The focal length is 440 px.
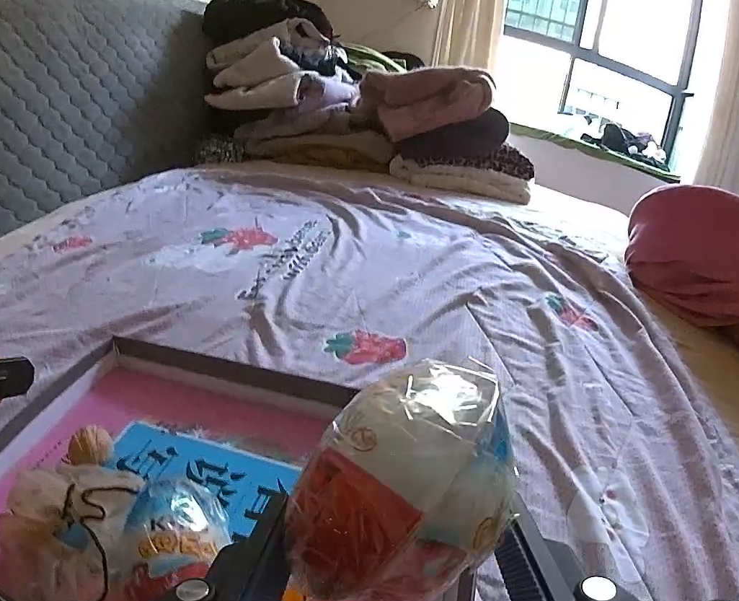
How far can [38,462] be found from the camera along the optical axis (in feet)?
0.747

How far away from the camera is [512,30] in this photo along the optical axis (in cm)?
276.9

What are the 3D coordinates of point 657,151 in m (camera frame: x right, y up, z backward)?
(1.975, 1.174, -2.548)

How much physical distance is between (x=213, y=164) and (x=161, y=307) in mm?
868

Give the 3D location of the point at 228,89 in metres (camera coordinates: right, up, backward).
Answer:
(-0.425, 0.657, -1.197)

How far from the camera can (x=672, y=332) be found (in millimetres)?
537

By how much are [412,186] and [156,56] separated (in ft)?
2.720

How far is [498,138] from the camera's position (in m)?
1.097

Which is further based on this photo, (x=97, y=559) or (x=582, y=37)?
(x=582, y=37)

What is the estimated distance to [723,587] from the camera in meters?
0.171

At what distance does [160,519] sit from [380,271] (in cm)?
42.7

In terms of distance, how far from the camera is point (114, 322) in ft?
1.256

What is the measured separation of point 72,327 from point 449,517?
1.426ft

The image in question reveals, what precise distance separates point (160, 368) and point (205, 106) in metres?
1.196

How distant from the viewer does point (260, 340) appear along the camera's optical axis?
398mm

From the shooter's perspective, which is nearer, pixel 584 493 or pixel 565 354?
pixel 584 493

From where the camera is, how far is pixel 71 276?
0.470m

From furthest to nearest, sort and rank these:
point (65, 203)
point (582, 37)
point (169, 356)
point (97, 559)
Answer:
1. point (582, 37)
2. point (65, 203)
3. point (169, 356)
4. point (97, 559)

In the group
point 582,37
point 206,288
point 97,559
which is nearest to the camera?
point 97,559

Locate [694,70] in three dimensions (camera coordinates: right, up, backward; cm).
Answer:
(238.9, 195.8, -239.8)

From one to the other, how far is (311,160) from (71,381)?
1044mm

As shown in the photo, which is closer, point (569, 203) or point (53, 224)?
point (53, 224)

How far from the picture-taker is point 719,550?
0.198m
